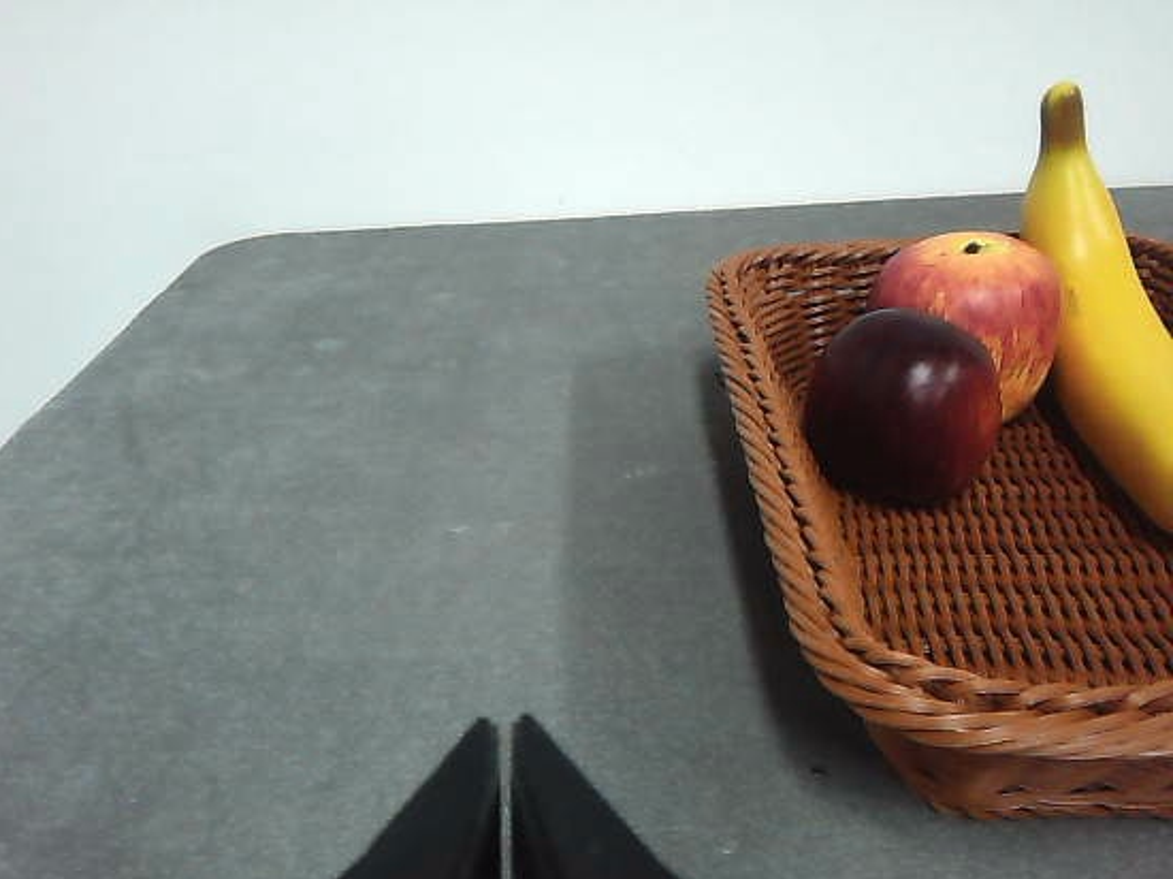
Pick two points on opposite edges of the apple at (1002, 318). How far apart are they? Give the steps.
Real size ≈ 6.7 cm
Edges: (911, 245), (1052, 359)
Size in pixels = √((1052 - 911)² + (359 - 245)²) = 181 px
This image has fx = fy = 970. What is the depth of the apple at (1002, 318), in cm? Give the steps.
Depth = focal length × real size / size in pixels = 970 × 6.7 / 181 = 35.9 cm
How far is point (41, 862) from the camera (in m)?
0.26
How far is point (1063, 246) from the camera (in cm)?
37.1
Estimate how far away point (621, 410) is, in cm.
44.6
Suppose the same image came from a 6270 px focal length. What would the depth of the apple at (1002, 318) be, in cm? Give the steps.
Depth = focal length × real size / size in pixels = 6270 × 6.7 / 181 = 232.1 cm
